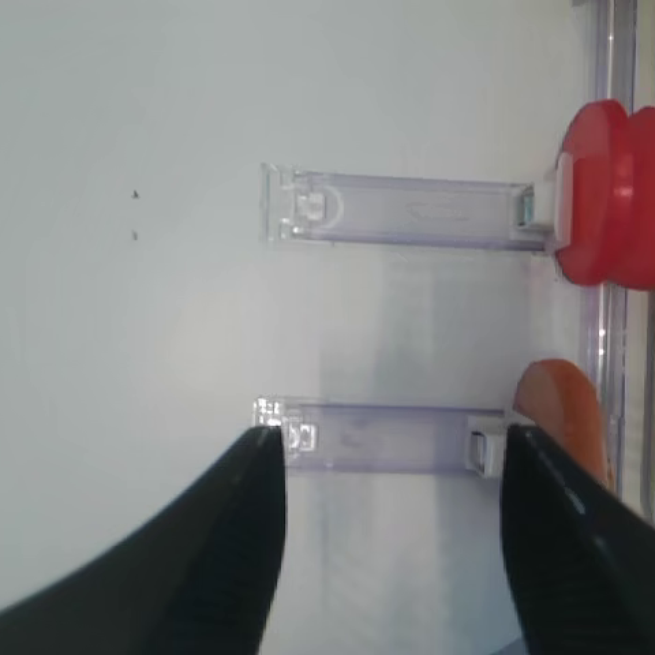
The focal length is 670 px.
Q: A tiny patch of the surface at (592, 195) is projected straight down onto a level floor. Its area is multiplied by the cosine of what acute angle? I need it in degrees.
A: approximately 82°
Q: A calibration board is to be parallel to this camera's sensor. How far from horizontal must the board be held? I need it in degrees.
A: approximately 2°
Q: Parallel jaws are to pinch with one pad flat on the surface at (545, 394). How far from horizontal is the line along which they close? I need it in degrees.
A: approximately 2°
